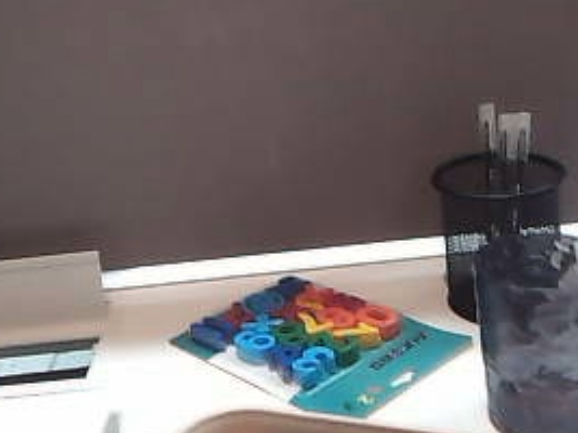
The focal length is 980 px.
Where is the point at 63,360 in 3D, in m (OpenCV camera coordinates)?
(-0.163, 0.103, 0.721)

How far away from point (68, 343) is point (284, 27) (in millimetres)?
287

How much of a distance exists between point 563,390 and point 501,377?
34 millimetres

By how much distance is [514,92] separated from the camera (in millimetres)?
756

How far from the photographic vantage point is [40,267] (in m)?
0.76

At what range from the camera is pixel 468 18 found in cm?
73.1

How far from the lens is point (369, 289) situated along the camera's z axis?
2.550 ft

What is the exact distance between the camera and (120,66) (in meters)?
0.74

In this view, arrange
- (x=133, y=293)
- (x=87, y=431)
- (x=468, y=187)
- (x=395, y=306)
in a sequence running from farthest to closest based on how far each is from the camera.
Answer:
(x=133, y=293)
(x=395, y=306)
(x=468, y=187)
(x=87, y=431)

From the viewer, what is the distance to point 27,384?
2.286ft

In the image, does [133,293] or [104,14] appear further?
[133,293]

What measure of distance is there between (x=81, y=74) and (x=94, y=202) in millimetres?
106

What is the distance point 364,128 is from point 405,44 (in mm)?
73

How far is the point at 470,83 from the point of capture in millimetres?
752

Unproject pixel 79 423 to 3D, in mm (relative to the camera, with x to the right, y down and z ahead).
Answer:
(-135, 131, 646)

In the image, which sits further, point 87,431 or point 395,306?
point 395,306

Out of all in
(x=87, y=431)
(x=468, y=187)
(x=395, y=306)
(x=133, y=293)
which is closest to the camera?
(x=87, y=431)

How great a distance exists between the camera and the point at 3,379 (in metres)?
0.71

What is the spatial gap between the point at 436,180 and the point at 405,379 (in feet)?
0.48

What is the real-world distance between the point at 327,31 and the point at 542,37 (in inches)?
6.27

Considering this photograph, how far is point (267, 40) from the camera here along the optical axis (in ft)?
2.41

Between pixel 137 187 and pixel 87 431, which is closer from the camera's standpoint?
pixel 87 431

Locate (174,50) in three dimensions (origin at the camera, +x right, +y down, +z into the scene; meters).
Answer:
(-0.087, -0.125, 0.735)
